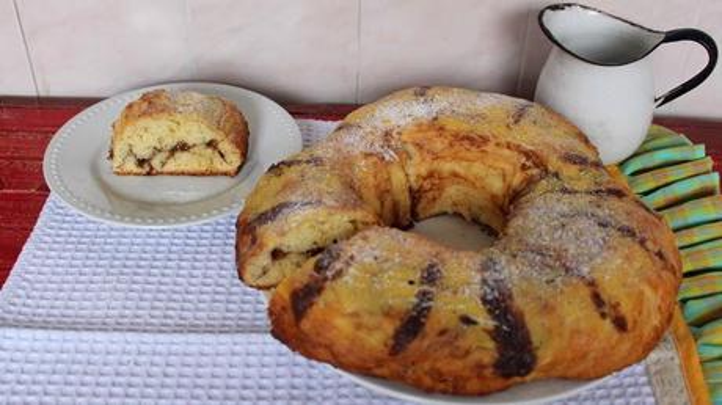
depth of the cake slice at (179, 135)
(Unit: centimetres) Roughly is fine. -> About 92 centimeters.
From the image, estimate how long the cake slice at (179, 135) really is. (Unit: centimetres) Roughly is fine. -> About 11 centimeters.
The white ceramic plate at (162, 193), length end to end (centimetres)? Roughly is fine. -> About 21 centimeters.
